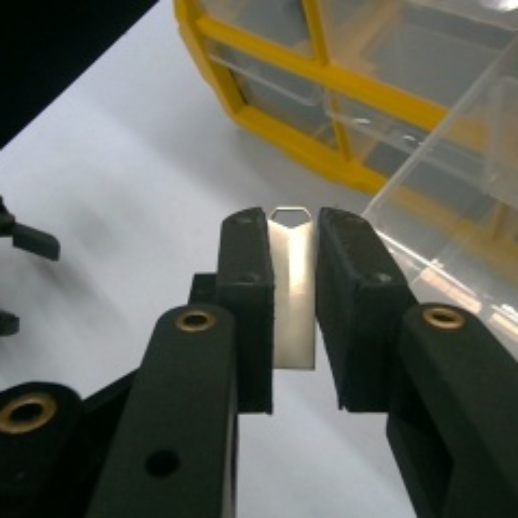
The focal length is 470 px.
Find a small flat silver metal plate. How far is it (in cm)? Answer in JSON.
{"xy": [294, 292], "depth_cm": 9.7}
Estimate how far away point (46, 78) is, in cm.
101.6
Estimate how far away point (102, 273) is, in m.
0.427
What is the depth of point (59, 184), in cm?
50.2
